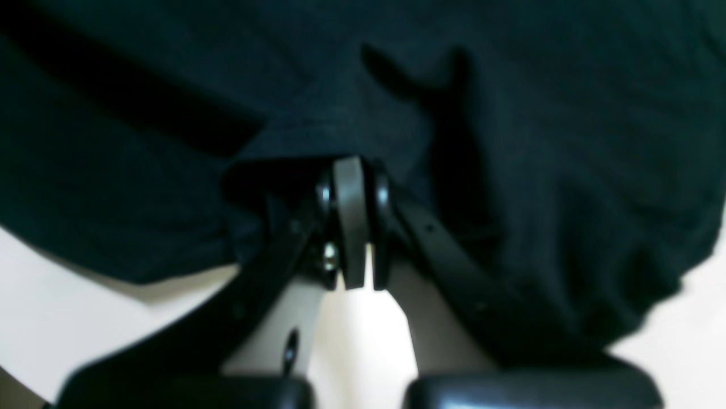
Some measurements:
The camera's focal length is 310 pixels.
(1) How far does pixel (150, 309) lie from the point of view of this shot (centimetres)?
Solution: approximately 16.0 centimetres
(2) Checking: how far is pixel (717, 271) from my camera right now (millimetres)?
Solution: approximately 286 millimetres
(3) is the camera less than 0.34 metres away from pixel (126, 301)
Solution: yep
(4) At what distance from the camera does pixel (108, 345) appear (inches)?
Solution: approximately 6.1 inches
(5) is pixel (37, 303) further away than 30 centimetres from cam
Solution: nope
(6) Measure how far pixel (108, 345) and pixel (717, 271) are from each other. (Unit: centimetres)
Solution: approximately 48.1 centimetres
